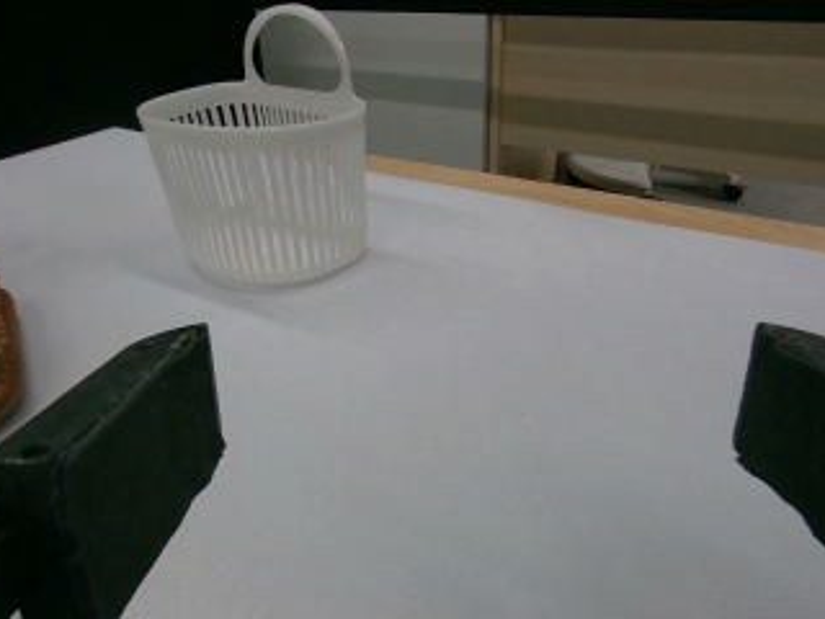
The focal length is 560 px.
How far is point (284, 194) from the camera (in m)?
0.30
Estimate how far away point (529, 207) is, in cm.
42.6
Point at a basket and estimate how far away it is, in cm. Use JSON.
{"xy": [256, 143], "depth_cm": 28.2}
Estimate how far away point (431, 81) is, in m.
1.53
